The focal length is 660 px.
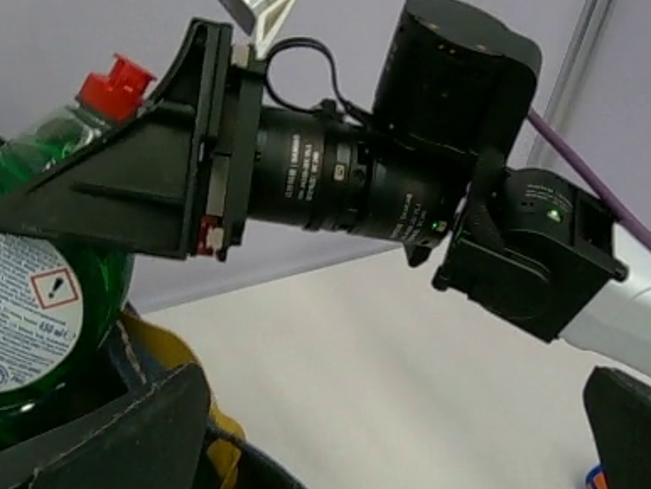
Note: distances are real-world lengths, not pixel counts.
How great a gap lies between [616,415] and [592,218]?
0.231 m

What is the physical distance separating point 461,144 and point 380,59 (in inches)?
21.64

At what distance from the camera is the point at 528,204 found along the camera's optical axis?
32.1 centimetres

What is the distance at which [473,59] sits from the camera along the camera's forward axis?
0.912ft

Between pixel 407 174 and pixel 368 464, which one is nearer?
pixel 407 174

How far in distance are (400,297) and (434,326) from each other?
0.222ft

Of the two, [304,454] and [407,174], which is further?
[304,454]

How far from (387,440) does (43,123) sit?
531 mm

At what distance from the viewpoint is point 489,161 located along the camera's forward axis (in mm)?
304

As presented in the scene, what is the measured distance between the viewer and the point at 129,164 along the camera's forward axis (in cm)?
29.6

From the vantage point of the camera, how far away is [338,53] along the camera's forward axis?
78.9 centimetres

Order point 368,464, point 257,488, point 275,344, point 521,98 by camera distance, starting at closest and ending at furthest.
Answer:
1. point 521,98
2. point 257,488
3. point 368,464
4. point 275,344

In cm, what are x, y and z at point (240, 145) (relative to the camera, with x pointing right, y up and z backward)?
(-3.6, 4.2, -29.4)

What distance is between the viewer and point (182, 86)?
0.294m

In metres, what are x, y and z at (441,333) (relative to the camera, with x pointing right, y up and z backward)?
(0.158, -0.120, -0.878)

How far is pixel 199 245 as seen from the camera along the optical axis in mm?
302

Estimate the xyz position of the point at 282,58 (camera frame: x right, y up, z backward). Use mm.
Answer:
(-45, 206, -761)

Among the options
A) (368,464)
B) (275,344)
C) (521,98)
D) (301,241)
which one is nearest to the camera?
(521,98)

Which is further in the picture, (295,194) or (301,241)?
(301,241)

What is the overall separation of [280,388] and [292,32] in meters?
0.400

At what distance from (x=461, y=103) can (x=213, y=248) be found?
5.04 inches

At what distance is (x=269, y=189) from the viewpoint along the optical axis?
0.311 meters

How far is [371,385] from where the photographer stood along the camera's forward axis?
79.1cm
